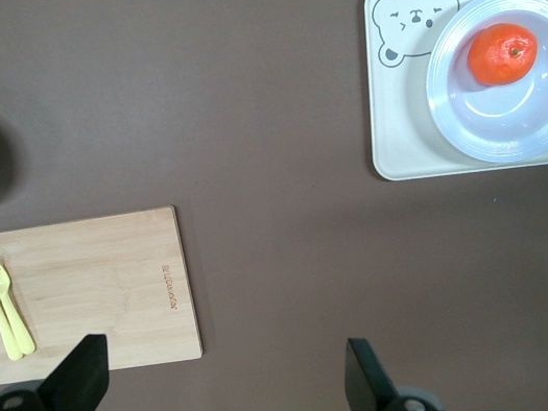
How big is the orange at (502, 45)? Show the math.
Real size ≈ 7.4 cm
Edge pixels: (502, 23), (502, 83)
Apparent size = 83 - 23 = 60 px
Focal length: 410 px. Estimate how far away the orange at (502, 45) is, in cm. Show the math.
Depth = focal length × real size / apparent size = 410 × 7.4 / 60 = 50.6 cm
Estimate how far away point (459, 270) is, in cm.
60.4
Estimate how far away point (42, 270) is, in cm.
59.0
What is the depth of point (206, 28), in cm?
53.9
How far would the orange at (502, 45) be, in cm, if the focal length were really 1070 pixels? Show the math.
Depth = focal length × real size / apparent size = 1070 × 7.4 / 60 = 132.0 cm
